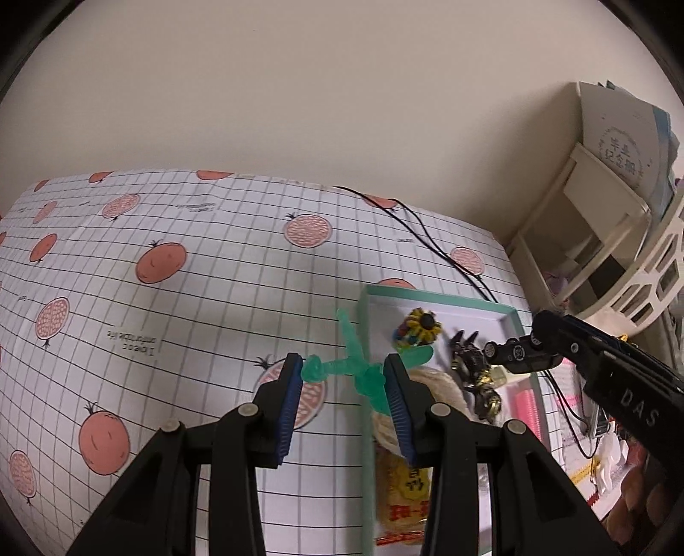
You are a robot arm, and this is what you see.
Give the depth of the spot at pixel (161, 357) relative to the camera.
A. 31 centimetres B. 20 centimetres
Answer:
B.
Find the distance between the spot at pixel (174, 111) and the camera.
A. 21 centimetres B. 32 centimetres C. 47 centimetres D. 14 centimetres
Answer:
B.
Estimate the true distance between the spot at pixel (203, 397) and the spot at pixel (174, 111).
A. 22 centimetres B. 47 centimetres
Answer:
B.
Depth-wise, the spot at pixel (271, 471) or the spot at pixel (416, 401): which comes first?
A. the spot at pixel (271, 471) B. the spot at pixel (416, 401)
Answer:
B.
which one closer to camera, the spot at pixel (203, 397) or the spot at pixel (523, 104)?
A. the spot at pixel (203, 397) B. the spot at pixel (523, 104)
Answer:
A.
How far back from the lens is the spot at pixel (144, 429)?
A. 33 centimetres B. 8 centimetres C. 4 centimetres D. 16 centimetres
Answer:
D.
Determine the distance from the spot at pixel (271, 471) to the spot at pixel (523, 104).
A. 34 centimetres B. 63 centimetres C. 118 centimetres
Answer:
B.
